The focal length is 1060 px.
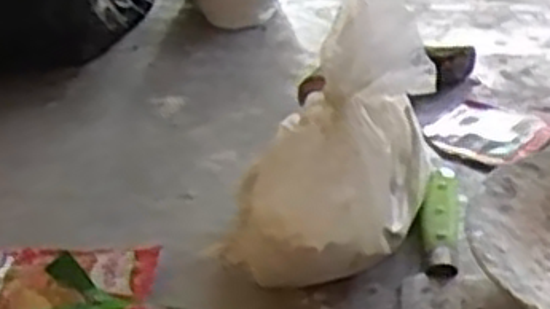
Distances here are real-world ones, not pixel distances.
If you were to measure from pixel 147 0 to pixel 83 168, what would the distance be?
28.6 cm

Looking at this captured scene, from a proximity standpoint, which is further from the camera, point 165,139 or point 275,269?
point 165,139

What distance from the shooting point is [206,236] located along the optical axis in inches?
24.27

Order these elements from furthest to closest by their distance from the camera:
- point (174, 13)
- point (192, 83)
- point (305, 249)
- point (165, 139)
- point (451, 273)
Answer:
point (174, 13), point (192, 83), point (165, 139), point (451, 273), point (305, 249)

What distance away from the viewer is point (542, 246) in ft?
1.949

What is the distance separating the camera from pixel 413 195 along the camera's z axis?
2.007 feet

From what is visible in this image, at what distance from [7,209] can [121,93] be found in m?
0.161

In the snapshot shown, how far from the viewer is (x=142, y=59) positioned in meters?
0.831

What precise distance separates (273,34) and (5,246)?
35.5 centimetres

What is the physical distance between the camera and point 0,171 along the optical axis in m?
0.675

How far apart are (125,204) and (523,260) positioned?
24.2cm

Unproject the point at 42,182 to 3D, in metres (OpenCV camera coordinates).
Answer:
(-0.146, 0.017, 0.665)

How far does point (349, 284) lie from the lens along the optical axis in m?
0.574

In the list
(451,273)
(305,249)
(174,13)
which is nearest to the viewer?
(305,249)

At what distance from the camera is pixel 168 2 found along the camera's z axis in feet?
3.060

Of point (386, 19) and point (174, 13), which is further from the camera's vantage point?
point (174, 13)

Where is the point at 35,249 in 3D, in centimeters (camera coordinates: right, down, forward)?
(-13.6, 5.4, 60.1)

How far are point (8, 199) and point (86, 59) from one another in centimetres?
20.5

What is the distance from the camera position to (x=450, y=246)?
0.596m

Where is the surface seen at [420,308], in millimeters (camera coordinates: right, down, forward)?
(77, 82, 562)

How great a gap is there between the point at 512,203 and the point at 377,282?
0.093m

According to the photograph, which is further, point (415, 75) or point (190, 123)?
point (190, 123)

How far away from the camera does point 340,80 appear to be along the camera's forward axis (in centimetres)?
45.2
